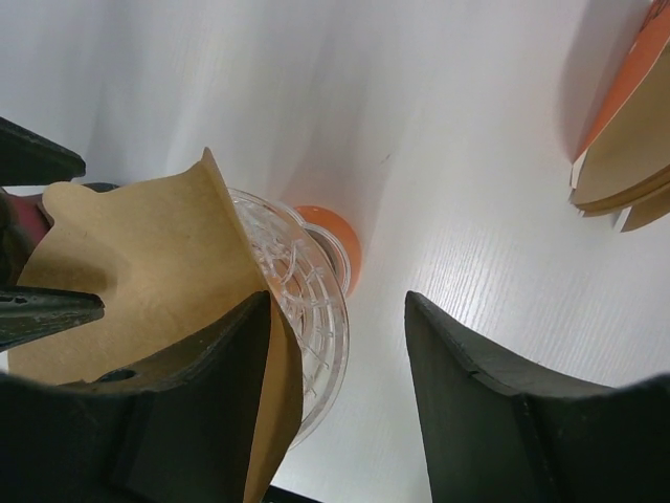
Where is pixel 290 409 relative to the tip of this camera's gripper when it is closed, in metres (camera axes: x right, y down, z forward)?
(-0.015, 0.034, -0.015)

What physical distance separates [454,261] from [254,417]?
249 mm

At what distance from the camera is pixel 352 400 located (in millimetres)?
359

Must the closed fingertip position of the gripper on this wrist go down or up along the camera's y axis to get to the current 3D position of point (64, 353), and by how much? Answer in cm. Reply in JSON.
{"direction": "down", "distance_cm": 1.9}

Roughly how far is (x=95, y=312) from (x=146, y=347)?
22 millimetres

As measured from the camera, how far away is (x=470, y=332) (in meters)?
0.10

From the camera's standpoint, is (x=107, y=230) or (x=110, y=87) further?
(x=110, y=87)

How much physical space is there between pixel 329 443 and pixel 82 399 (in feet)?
1.18

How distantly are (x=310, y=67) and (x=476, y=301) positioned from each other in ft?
0.77

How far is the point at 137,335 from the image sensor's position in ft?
0.48

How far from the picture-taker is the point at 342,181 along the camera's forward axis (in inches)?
13.30

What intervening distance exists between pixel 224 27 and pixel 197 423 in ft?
1.14

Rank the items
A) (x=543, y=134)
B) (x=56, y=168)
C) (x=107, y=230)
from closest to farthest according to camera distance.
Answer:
(x=107, y=230) → (x=56, y=168) → (x=543, y=134)

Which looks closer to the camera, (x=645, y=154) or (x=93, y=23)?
(x=645, y=154)

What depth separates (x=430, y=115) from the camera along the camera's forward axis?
0.32m

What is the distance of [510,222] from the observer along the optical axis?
326 mm

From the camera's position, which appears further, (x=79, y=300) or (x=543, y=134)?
(x=543, y=134)

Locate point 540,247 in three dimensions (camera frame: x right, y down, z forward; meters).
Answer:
(0.161, -0.005, 0.326)

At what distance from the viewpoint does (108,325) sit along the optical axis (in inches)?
5.69

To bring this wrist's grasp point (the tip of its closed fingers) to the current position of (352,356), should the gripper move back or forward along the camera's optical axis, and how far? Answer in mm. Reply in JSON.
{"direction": "forward", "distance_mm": 206}

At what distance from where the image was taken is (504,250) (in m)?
0.33

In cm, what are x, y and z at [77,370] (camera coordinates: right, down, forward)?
(-9.5, 4.2, 14.6)

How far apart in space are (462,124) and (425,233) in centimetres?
9.0

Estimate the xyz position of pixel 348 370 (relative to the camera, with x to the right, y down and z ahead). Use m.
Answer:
(0.007, 0.101, 0.357)

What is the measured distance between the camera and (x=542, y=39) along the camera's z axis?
30.9cm

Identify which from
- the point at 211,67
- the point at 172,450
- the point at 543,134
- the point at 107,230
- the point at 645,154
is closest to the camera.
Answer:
the point at 172,450

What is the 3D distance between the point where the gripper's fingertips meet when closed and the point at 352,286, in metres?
0.19
